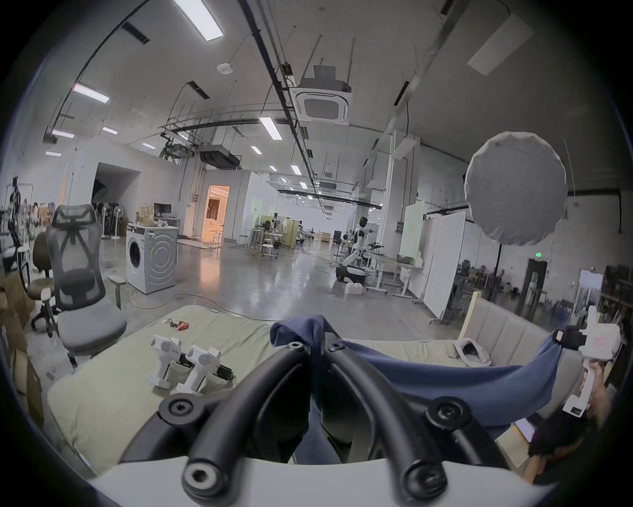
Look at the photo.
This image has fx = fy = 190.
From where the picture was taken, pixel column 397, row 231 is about 5791 mm away.
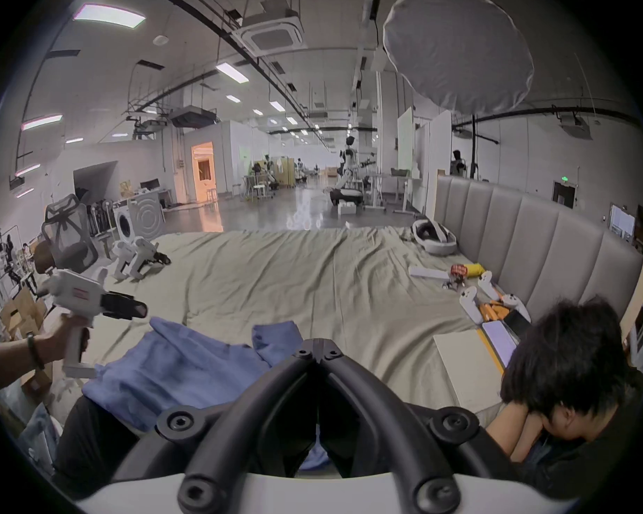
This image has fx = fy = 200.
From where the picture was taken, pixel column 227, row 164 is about 6260 mm away.
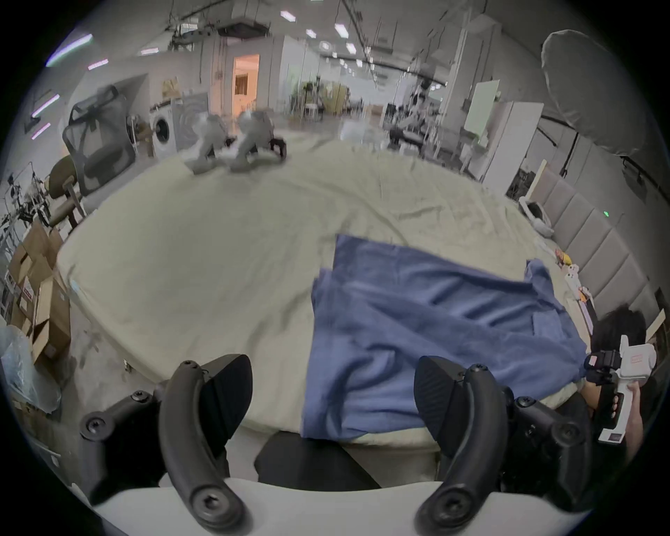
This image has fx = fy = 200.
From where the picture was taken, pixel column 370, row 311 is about 228 mm away.
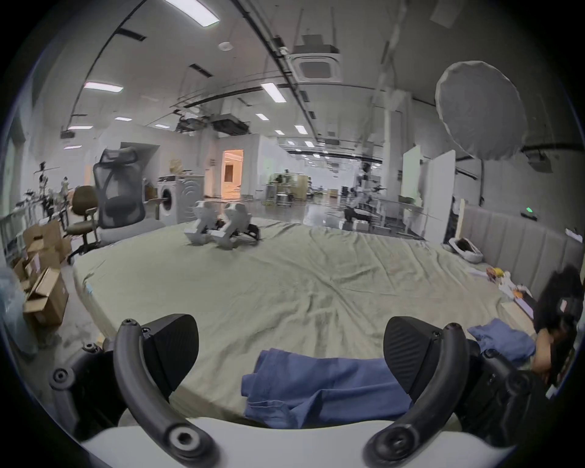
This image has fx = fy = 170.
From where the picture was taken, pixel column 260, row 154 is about 6925 mm away.
